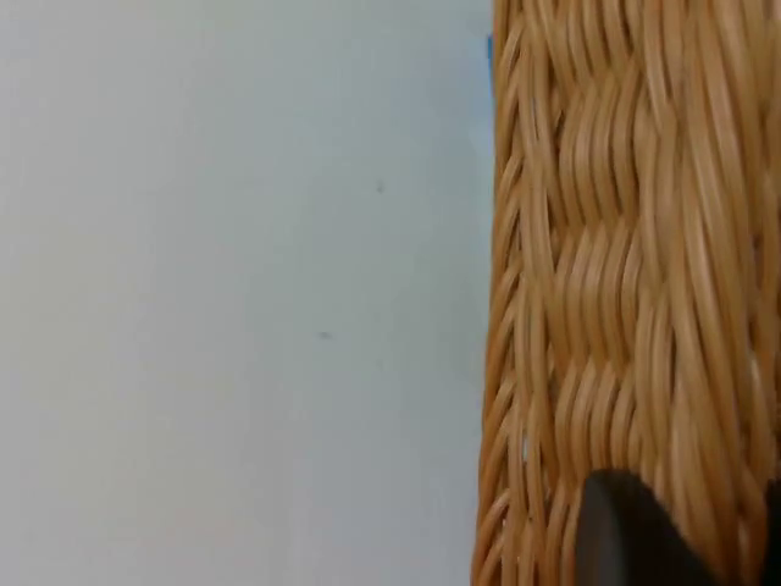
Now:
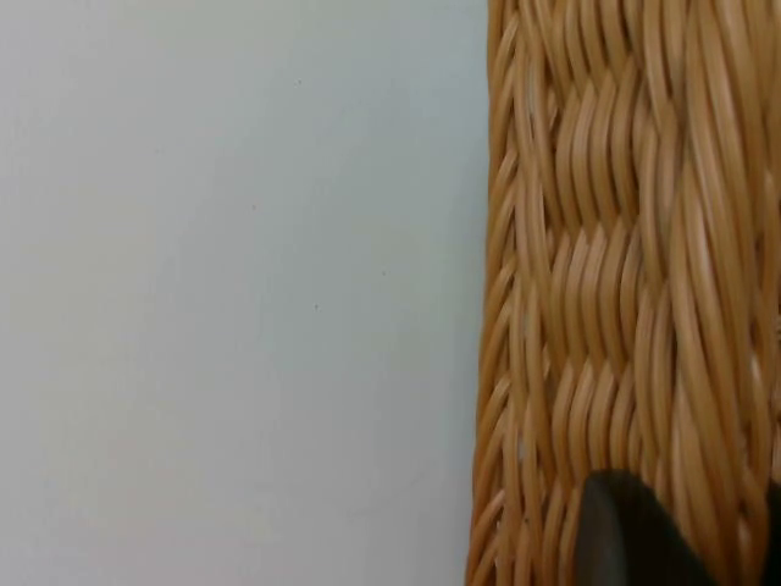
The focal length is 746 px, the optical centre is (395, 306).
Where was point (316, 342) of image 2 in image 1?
out of view
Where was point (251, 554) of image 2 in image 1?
out of view
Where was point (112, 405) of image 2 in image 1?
out of view
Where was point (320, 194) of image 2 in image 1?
out of view
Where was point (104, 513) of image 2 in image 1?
out of view
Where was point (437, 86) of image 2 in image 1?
[140, 274]
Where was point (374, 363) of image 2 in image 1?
out of view
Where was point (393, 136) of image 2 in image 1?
[76, 343]
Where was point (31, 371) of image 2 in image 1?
out of view
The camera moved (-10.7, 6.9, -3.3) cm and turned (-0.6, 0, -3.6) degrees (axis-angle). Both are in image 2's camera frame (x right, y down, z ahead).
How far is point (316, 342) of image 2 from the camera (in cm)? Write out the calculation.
In image 1: out of view, so can't triangulate
Depth by eye ≈ 26.5 cm
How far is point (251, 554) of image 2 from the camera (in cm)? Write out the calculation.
In image 1: out of view, so can't triangulate
Depth by eye ≈ 24.7 cm
